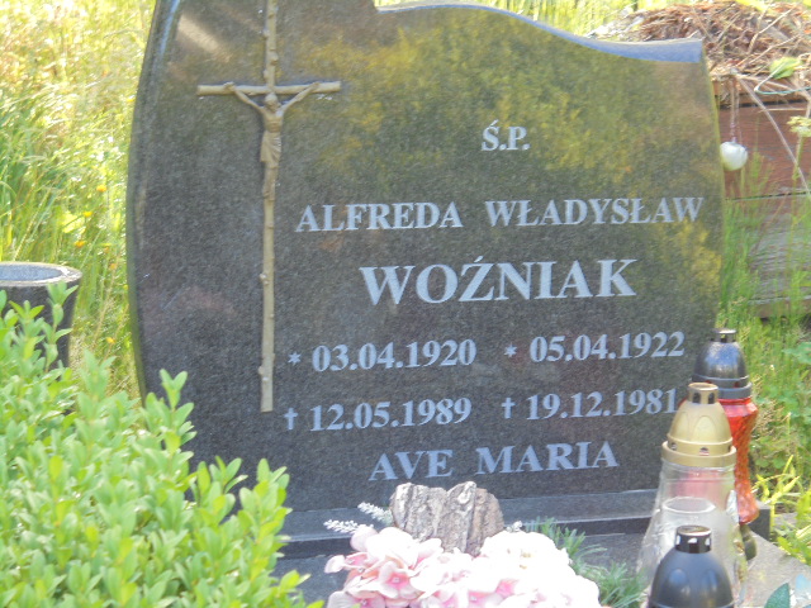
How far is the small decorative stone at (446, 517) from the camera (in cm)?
322.8
